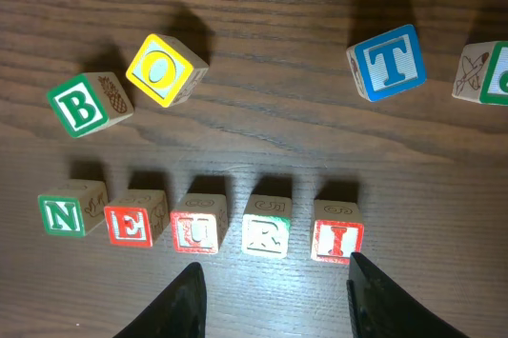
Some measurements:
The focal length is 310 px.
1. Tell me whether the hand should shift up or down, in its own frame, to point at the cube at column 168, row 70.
up
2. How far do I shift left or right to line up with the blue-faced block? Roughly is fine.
right: 0.06m
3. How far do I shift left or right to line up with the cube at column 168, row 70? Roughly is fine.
left: 0.05m
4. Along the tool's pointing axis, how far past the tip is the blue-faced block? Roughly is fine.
0.09m
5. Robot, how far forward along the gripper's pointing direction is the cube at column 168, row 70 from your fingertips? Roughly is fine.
0.10m
